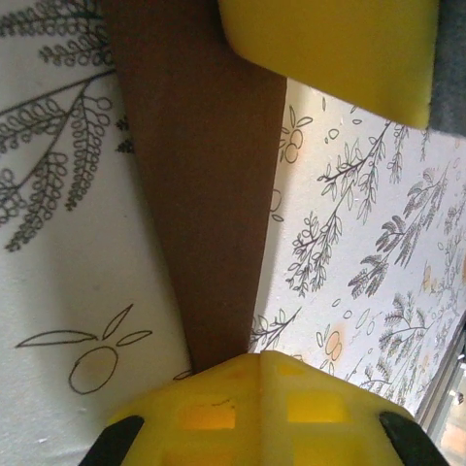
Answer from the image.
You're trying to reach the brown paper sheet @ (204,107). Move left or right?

left

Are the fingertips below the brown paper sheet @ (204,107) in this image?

yes

